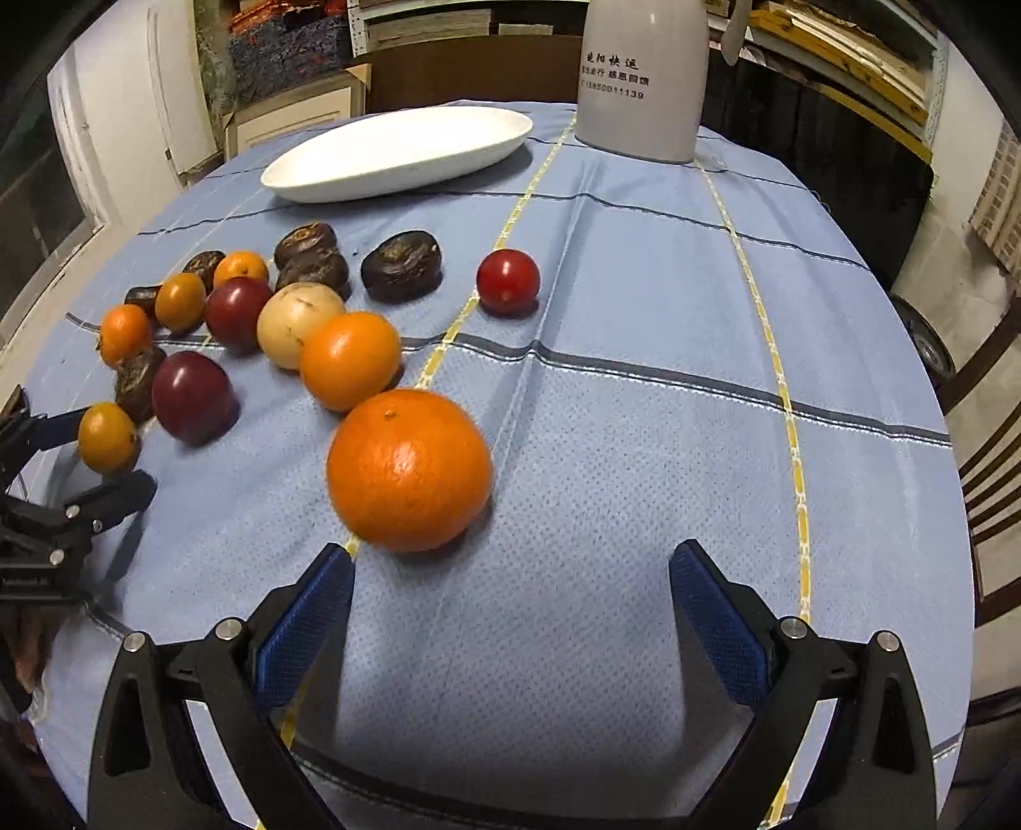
[request] Across the image, toward the white thermos jug, which way does the white plate @ (409, 148) need to go? Left or right?
[reply] right
[request] To get to the white thermos jug, which way along the depth axis does the small red tomato @ (508, 275) move, closer to the camera or farther from it?
[reply] farther
[request] How does the small red tomato @ (508, 275) compare with the white plate @ (409, 148) in distance from the camera? Answer closer or farther.
[reply] closer
